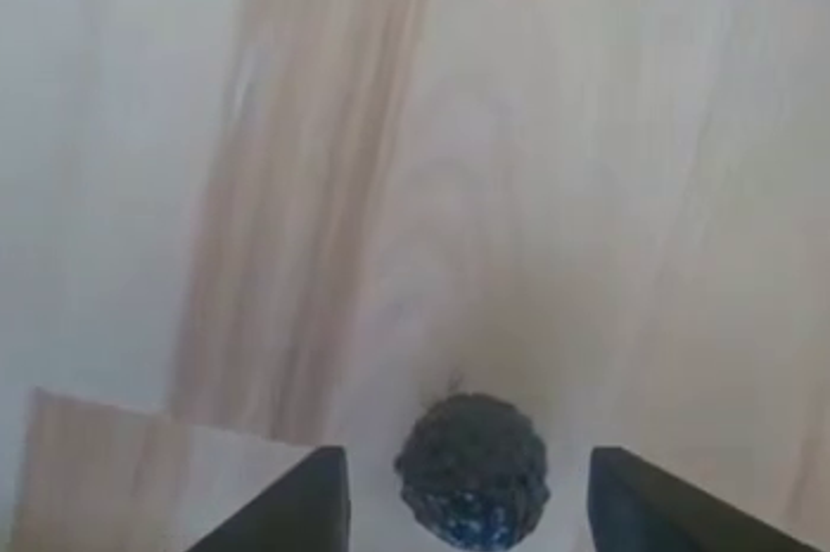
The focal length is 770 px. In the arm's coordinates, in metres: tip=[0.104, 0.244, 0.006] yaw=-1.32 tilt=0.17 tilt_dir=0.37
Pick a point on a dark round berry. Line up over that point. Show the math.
Dark round berry: at (475, 475)
Going straight down, the gripper lands at: (485, 482)
Gap right in the picture ≈ -0.002 m
Gap up in the picture ≈ 0.000 m
Picture right, in the arm's axes = (cos(yaw), sin(yaw)) = (cos(-1.32), sin(-1.32)) = (0.248, -0.969)
Picture up, in the arm's axes = (-sin(yaw), cos(yaw)) = (0.969, 0.248)
Move = gap right × picture right + gap up × picture up = -0.002 × (0.248, -0.969) + 0.000 × (0.969, 0.248) = (0.000, 0.002) m
Target = tip + move = (0.104, 0.244) + (0.000, 0.002) = (0.104, 0.246) m
Distance to move = √(0.000² + 0.002²) = 0.002 m
Lined up to begin with (within 0.02 m)? 0.002 < 0.02, so yes
